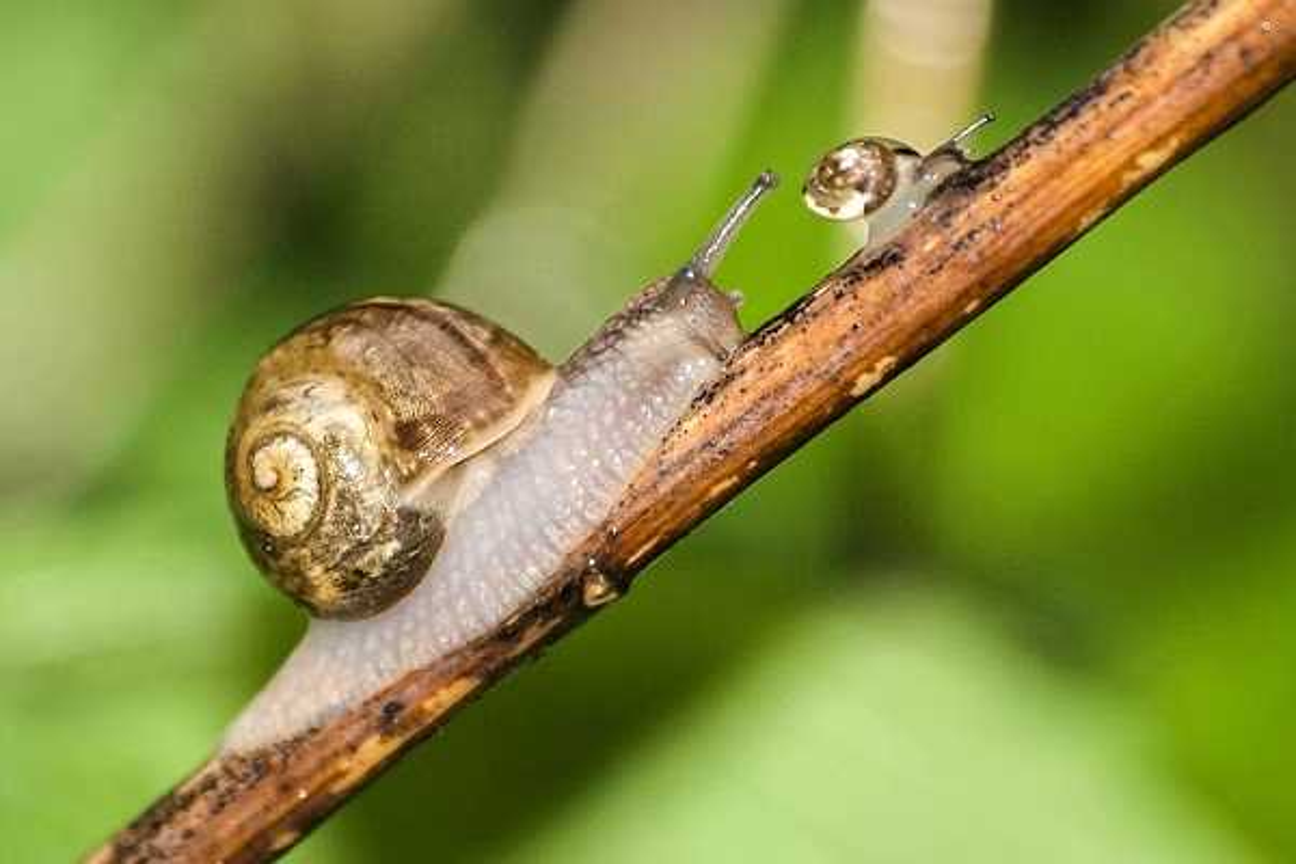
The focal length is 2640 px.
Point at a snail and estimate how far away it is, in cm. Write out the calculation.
Pixel: (448, 471)
Endpoints: (227, 731), (772, 186)
Size in pixels = √((772 − 227)² + (731 − 186)²) = 771 px
Actual size ≈ 4.2 cm
Distance from the camera = focal length × actual size / size in pixels = 2640 × 4.2 / 771 = 14.4 cm
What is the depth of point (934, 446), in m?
0.161
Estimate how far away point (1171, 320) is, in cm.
16.4
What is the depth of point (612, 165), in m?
0.184
